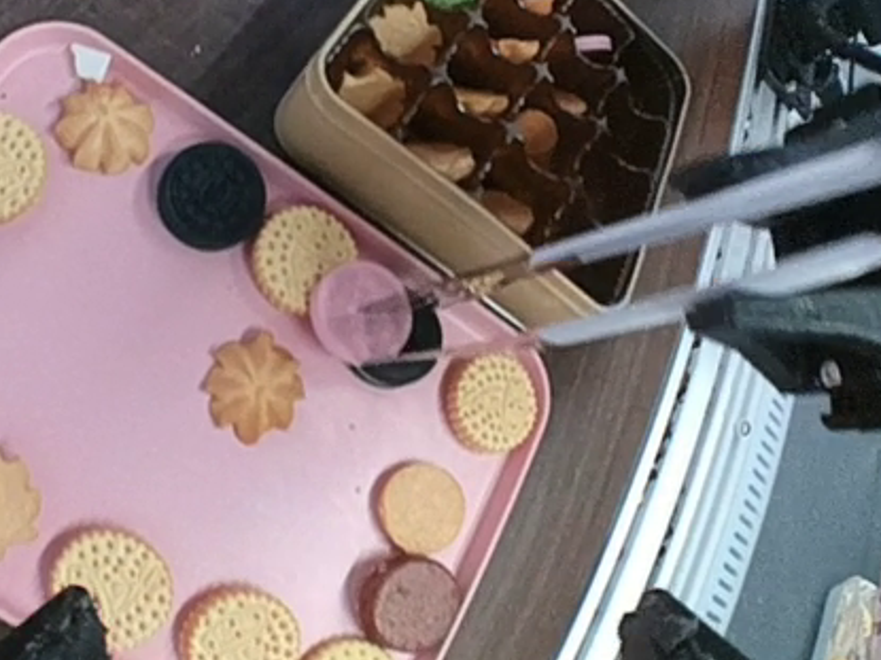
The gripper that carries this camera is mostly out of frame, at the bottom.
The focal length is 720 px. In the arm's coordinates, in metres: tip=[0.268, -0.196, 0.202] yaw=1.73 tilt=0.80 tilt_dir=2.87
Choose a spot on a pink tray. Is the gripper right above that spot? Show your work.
Pink tray: pixel (54, 334)
Going straight down, the gripper lands at: (174, 527)
Error right in the picture ≈ -0.052 m
Error up in the picture ≈ 0.073 m
Picture right, in the arm's axes = (cos(yaw), sin(yaw)) = (cos(1.73), sin(1.73)) = (-0.159, 0.987)
Picture up, in the arm's axes = (-sin(yaw), cos(yaw)) = (-0.987, -0.159)
Move = error right · picture right + error up · picture up = -0.052 · (-0.159, 0.987) + 0.073 · (-0.987, -0.159) = (-0.064, -0.063) m
New position = tip + move = (0.268, -0.196) + (-0.064, -0.063) = (0.204, -0.259) m
Length of the move = √((-0.064)² + (-0.063)²) = 0.090 m
Lined up (within 0.02 m)? 0.090 ≥ 0.02, so no
